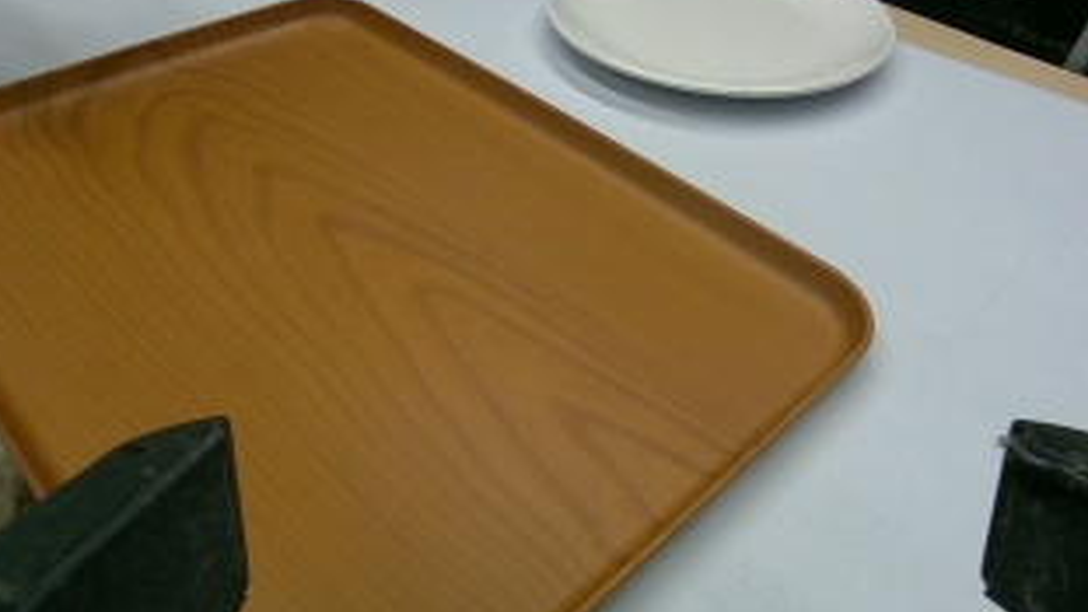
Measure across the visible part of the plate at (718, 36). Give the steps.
Actual span ≈ 18.9 cm
Edge pixels: (564, 36), (893, 36)
Span in pixels = 893 - 564 = 329 px
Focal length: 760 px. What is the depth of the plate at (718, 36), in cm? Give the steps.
Depth = focal length · actual span / span in pixels = 760 · 18.9 / 329 = 43.7 cm
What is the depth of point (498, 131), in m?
0.373
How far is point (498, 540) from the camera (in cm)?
22.7
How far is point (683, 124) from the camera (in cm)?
39.0
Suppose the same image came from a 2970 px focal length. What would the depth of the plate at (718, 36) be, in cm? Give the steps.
Depth = focal length · actual span / span in pixels = 2970 · 18.9 / 329 = 170.6 cm
